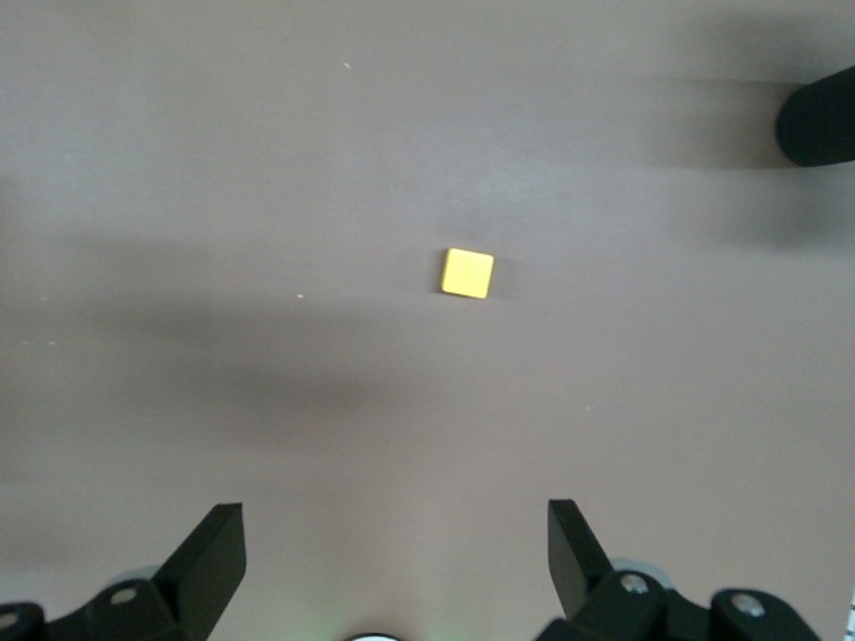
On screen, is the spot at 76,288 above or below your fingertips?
above
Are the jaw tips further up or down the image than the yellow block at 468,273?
down
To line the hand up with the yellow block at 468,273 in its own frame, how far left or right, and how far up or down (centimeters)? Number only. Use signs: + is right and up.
5.7, 6.6
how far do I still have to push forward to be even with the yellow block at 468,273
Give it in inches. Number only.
17.0
